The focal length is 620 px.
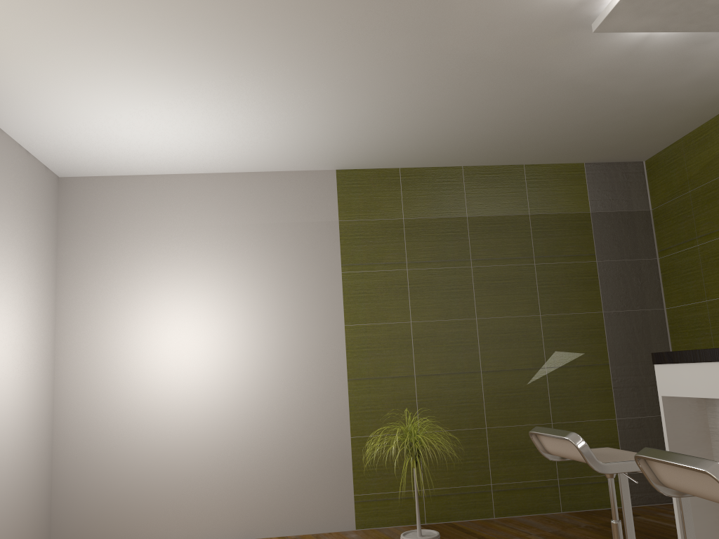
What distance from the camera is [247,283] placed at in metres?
4.79

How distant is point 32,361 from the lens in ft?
13.7

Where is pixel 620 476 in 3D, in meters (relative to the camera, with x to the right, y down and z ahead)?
(1.12, 0.89, 2.68)

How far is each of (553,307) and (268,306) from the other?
226cm

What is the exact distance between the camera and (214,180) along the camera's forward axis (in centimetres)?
490

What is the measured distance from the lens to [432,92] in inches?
147

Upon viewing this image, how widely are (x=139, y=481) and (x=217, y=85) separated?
2846 millimetres

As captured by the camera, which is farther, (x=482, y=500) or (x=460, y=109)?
(x=482, y=500)

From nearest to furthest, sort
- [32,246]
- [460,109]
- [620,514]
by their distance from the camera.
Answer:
[460,109] < [32,246] < [620,514]

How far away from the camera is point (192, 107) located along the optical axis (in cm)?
373

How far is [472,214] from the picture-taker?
199 inches

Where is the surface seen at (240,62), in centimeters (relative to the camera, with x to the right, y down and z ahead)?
(-62, -108, 324)

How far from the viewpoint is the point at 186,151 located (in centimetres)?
444

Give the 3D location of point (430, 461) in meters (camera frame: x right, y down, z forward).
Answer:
(0.54, 1.44, 4.68)

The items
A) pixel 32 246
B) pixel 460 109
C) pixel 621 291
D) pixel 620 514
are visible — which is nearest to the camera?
pixel 460 109

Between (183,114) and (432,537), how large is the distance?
9.46ft

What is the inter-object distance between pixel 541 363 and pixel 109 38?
3732mm

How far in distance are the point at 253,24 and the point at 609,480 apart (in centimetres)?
251

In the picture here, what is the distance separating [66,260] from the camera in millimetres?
4693

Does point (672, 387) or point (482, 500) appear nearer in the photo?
point (672, 387)

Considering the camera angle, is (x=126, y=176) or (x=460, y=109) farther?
(x=126, y=176)

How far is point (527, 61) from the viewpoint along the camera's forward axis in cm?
341

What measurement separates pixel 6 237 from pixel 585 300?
4.19 m
